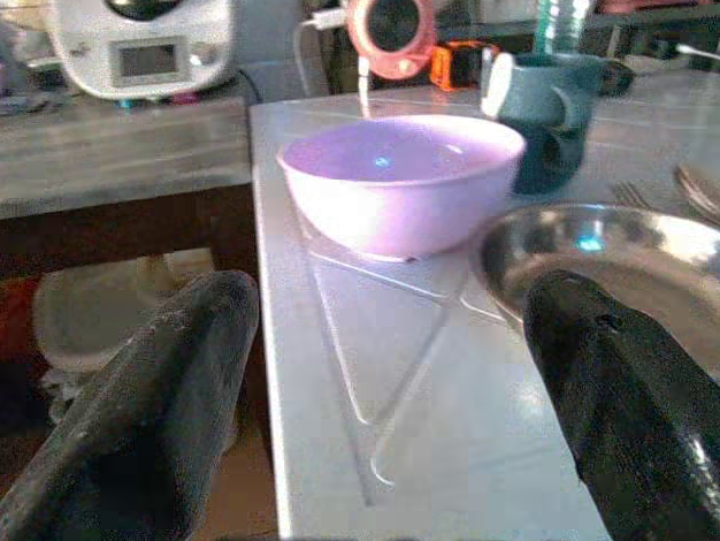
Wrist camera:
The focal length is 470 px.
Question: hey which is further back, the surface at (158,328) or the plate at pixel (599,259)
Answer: The plate at pixel (599,259) is more distant.

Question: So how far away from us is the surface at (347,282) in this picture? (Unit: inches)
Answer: It's 10.7 in away.

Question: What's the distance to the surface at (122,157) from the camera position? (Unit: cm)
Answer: I'd say 51.8 cm.

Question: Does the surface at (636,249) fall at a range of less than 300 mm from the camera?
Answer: Yes.

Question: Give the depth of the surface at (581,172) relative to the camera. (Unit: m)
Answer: Its depth is about 0.395 m.

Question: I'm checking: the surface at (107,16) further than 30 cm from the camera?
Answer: Yes.

